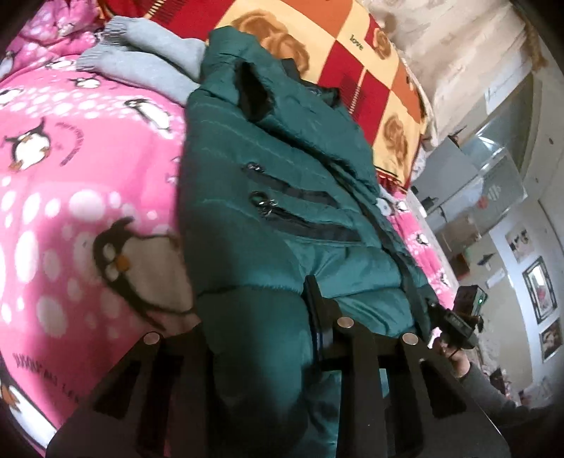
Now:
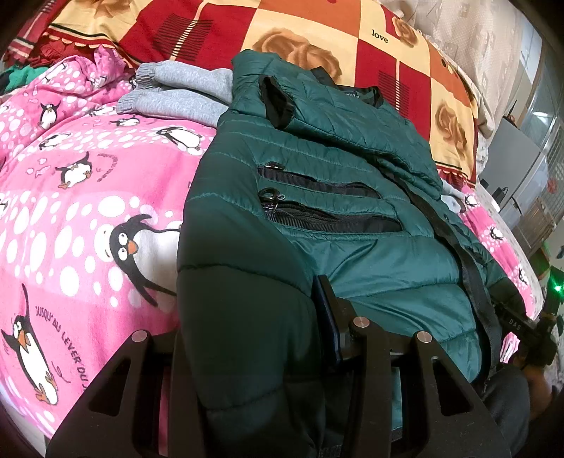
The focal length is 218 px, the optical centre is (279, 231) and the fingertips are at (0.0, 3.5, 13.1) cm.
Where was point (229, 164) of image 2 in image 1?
[222, 164]
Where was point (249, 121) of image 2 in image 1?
[224, 108]
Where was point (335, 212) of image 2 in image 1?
[309, 220]
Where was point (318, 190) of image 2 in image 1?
[293, 196]
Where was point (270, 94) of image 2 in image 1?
[246, 82]
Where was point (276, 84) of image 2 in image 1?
[256, 74]
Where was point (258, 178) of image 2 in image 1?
[245, 179]
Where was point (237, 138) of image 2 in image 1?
[220, 131]
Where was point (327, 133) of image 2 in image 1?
[296, 135]
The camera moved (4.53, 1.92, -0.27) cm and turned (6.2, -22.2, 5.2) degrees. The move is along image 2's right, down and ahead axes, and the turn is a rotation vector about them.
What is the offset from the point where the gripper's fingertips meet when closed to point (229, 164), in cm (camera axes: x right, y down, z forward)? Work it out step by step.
Same point in image 1: (222, 164)
Lens distortion: small
With the camera's turn undone = (222, 164) rotated by (-6.2, 22.2, -5.2) degrees = (304, 192)
Parallax in x = 304 - 229 = 75 px
Pixels from centre = 304 - 279 = 25 px
Depth = (focal length * move right - pixels from centre * move ahead) / parallax = (218 * 4.53 - 25 * (-0.27)) / 75 = (987.54 - (-6.75)) / 75 = 994.29 / 75 = 13.3 cm
Right of the camera ~ -3.2 cm
Down from the camera ~ -4.3 cm
Offset = (right, down, depth) - fingertips = (-3.2, -4.3, 13.3) - (0.0, 3.5, 13.1) = (-3.2, -7.8, 0.2) cm
Would closing now pinch that exact spot? no
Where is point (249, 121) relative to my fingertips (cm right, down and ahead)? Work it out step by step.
Same point in image 1: (224, 108)
Lens distortion: too large to triangulate
Depth by eye ~ 21.4 cm
Right of the camera ~ -3.2 cm
Down from the camera ~ -12.0 cm
Offset = (right, down, depth) - fingertips = (-3.2, -12.0, 21.4) - (0.0, 3.5, 13.1) = (-3.2, -15.5, 8.3) cm
Would closing now pinch that exact spot? no
